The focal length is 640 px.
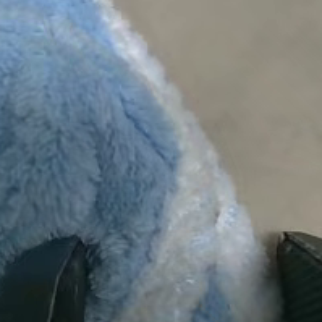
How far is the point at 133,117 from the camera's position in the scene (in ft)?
0.346

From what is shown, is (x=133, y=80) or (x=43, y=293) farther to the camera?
(x=133, y=80)

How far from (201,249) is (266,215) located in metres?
0.011

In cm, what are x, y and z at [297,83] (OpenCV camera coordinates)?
(2.3, -1.3, 11.4)

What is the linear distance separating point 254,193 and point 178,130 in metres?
0.017

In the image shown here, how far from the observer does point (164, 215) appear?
0.328ft

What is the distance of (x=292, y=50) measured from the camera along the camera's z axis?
11.7 cm

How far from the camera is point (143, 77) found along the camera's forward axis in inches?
4.41

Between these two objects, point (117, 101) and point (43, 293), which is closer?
point (43, 293)

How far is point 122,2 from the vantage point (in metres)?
0.115

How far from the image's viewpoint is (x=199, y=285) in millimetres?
98

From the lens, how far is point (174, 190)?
0.102 meters

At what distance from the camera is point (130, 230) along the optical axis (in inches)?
3.84

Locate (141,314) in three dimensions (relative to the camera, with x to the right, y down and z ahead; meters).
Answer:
(-0.003, 0.023, 0.094)

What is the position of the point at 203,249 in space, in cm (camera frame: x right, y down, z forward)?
(0.7, 1.4, 10.0)

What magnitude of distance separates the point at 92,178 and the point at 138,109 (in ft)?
0.050

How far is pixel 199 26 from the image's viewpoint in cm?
11.6

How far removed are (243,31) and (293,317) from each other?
52 mm
